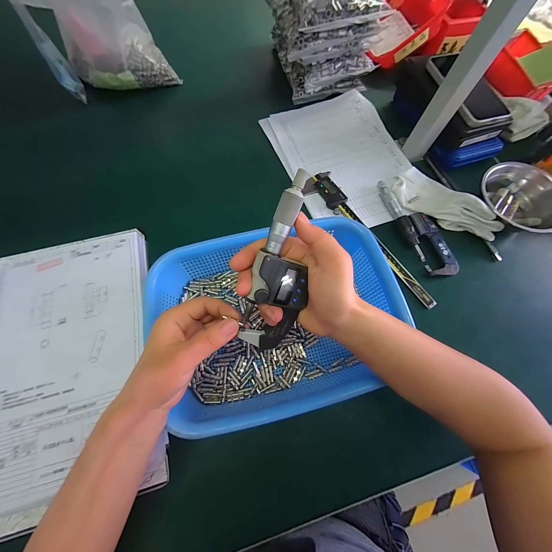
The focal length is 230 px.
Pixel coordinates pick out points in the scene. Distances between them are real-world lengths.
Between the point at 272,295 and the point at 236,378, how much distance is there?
15.6 cm

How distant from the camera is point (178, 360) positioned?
188 mm

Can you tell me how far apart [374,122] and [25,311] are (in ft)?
2.116

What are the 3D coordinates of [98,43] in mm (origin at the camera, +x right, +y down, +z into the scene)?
(-316, -413, 417)

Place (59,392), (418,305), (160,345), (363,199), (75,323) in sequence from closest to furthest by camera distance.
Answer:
(160,345) < (59,392) < (75,323) < (418,305) < (363,199)

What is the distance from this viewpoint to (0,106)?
77.2 centimetres

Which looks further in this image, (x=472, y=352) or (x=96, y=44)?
(x=96, y=44)

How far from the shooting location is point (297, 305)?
0.705 feet

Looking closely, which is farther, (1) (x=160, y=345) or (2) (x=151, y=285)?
(2) (x=151, y=285)

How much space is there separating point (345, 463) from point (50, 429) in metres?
0.352

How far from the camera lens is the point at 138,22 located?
44.4 cm

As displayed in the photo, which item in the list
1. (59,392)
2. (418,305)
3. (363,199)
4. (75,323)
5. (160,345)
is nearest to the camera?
(160,345)

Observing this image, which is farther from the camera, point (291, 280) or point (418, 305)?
point (418, 305)

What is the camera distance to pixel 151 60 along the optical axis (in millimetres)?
456

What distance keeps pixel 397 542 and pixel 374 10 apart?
31.66 inches

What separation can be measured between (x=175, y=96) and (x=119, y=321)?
553 mm

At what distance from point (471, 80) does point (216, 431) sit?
0.521 metres

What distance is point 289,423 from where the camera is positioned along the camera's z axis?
34.7 centimetres

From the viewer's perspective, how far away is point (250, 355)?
30.9cm

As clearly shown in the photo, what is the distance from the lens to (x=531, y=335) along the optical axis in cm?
32.9

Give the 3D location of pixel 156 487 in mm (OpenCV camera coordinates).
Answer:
(-131, 232, 257)

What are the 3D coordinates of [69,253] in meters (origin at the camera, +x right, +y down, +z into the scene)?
(-0.303, -0.033, 0.343)

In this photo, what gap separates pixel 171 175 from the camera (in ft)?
1.954
